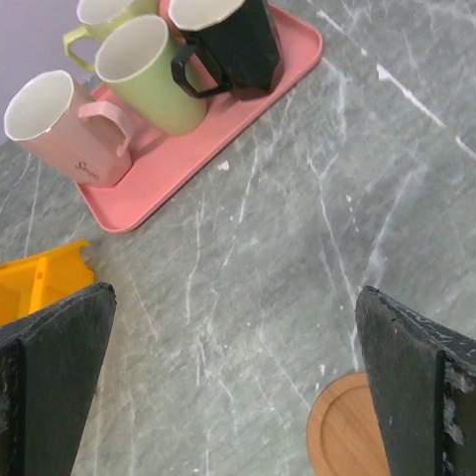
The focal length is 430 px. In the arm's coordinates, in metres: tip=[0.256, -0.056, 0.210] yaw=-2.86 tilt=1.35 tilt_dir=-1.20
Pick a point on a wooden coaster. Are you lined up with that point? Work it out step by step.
Wooden coaster: at (345, 448)
Where the gripper would land if lowered vertically: (340, 375)
Offset right in the picture ≈ 0.001 m
Offset up in the picture ≈ -0.049 m
Picture right, in the arm's axes = (cos(yaw), sin(yaw)) = (cos(-2.86), sin(-2.86)) = (-0.961, -0.278)
Picture up, in the arm's axes = (-sin(yaw), cos(yaw)) = (0.278, -0.961)
Move = offset right * picture right + offset up * picture up = 0.001 * (-0.961, -0.278) + (-0.049) * (0.278, -0.961) = (-0.015, 0.047) m
New position = tip + move = (0.256, -0.056) + (-0.015, 0.047) = (0.241, -0.009) m
Length of the move = sqrt((-0.015)^2 + 0.047^2) = 0.049 m
Lined up (within 0.02 m)? 0.049 >= 0.02, so no
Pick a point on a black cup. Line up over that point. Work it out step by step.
Black cup: at (225, 27)
Where the gripper would land if lowered vertically: (340, 375)
Offset right in the picture ≈ -0.054 m
Offset up in the picture ≈ 0.269 m
Picture right, in the arm's axes = (cos(yaw), sin(yaw)) = (cos(-2.86), sin(-2.86)) = (-0.961, -0.278)
Picture up, in the arm's axes = (-sin(yaw), cos(yaw)) = (0.278, -0.961)
Move = offset right * picture right + offset up * picture up = -0.054 * (-0.961, -0.278) + 0.269 * (0.278, -0.961) = (0.127, -0.243) m
New position = tip + move = (0.256, -0.056) + (0.127, -0.243) = (0.383, -0.299) m
Length of the move = sqrt(0.127^2 + (-0.243)^2) = 0.274 m
Lined up before the move (within 0.02 m)? 0.274 >= 0.02, so no
